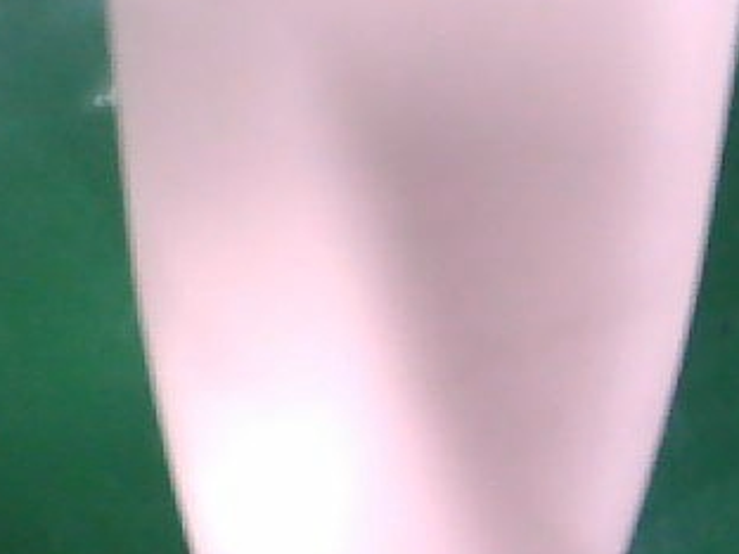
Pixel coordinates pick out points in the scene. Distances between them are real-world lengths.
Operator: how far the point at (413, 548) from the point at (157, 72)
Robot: Estimated: 3.7 centimetres.
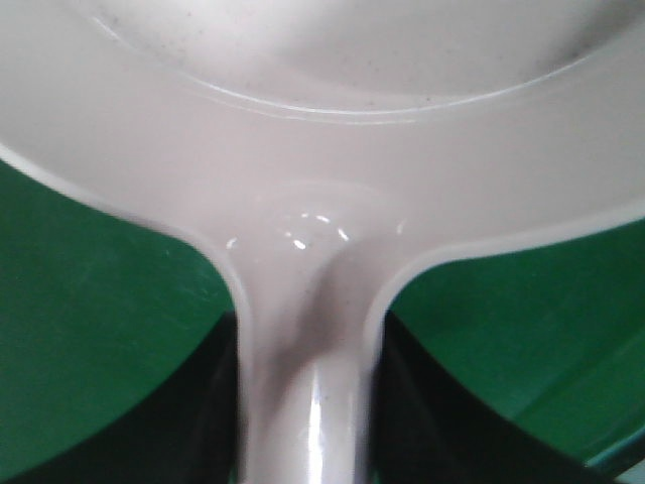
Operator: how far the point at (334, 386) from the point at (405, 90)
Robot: Estimated: 9.3 centimetres.
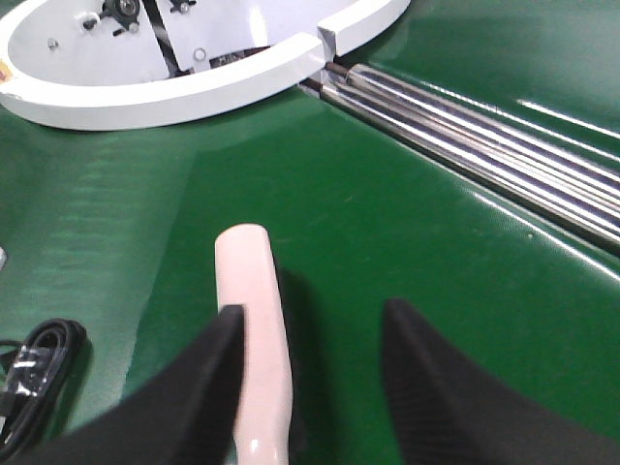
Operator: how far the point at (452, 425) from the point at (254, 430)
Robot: Estimated: 18.0 centimetres.
